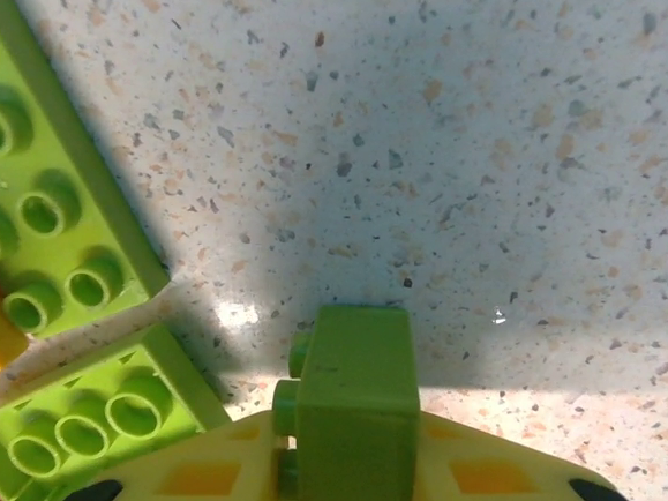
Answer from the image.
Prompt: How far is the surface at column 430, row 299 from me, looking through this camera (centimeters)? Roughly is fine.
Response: 10 cm

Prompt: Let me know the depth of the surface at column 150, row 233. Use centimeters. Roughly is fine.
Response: 10 cm

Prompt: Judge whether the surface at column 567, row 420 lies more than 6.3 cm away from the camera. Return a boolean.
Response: true

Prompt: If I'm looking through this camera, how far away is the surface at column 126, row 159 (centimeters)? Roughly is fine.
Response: 9 cm

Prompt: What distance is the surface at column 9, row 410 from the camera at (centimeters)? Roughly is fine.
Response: 10 cm

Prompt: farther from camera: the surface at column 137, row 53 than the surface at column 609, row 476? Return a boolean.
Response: false

